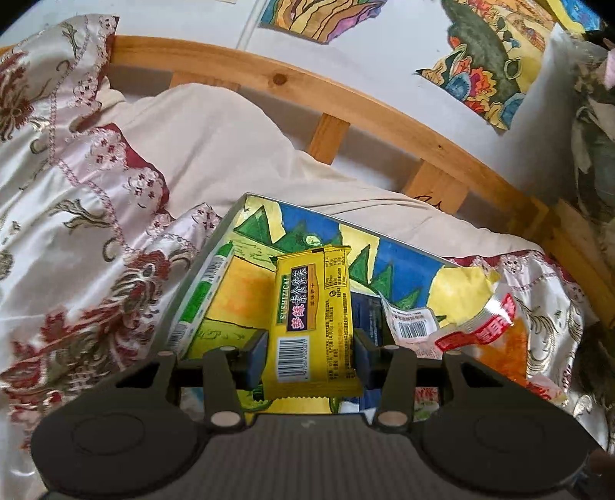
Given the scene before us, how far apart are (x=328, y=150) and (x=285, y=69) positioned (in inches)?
5.94

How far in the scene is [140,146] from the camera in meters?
0.264

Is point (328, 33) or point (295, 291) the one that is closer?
point (295, 291)

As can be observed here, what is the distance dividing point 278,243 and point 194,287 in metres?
0.119

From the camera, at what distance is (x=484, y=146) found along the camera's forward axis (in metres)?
0.473

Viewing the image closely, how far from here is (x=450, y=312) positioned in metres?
0.328

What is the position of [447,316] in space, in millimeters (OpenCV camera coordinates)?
(172, 61, 323)

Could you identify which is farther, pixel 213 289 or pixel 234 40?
pixel 234 40

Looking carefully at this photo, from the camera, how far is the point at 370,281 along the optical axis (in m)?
0.325

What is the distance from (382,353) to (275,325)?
0.227ft

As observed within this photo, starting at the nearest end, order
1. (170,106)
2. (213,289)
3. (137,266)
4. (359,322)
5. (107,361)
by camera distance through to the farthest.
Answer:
(107,361)
(137,266)
(213,289)
(359,322)
(170,106)

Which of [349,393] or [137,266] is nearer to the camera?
[349,393]

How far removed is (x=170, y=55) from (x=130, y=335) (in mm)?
425

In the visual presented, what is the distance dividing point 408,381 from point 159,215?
0.293 metres

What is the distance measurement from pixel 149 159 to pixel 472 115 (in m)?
0.559

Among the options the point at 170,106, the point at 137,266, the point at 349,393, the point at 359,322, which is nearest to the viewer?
the point at 349,393

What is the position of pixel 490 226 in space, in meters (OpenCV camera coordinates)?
(0.391, -0.089, 0.525)

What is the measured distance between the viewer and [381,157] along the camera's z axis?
0.461 meters

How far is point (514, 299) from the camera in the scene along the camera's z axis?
14.3 centimetres

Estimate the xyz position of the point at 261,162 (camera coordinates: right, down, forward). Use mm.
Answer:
(-64, -138, 356)

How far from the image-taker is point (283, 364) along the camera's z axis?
0.137 meters

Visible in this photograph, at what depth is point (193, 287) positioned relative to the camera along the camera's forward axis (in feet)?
0.745

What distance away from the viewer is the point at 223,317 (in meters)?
0.235
